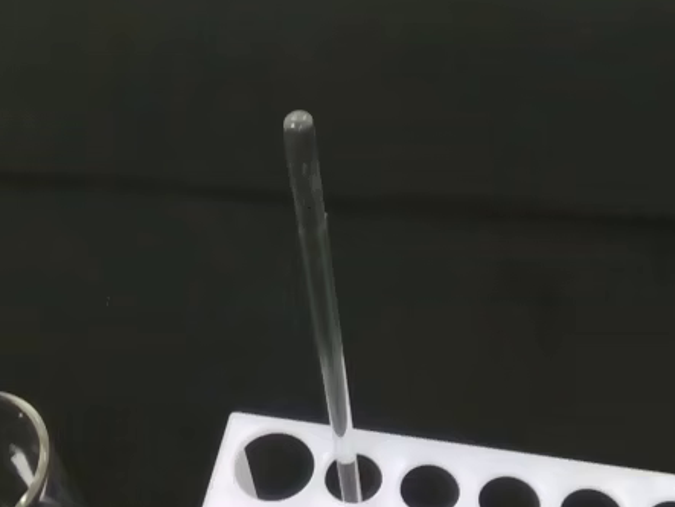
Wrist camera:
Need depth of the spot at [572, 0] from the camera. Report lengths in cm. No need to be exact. 70 centimetres
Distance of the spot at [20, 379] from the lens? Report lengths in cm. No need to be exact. 49 centimetres
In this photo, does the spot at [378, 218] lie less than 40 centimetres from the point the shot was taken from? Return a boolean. false
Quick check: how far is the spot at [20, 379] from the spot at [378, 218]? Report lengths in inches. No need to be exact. 9 inches
